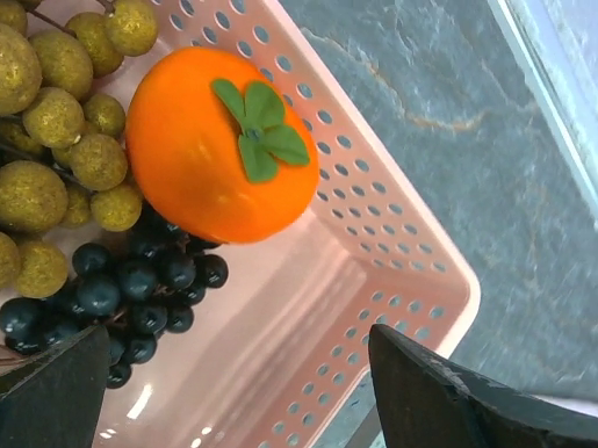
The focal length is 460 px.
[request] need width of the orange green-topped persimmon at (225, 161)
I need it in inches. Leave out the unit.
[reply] 3.2
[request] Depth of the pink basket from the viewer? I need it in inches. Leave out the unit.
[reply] 10.7
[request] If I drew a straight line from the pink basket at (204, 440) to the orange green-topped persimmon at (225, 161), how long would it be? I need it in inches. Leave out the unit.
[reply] 6.9
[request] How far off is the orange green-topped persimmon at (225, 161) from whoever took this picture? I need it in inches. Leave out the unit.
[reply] 6.7
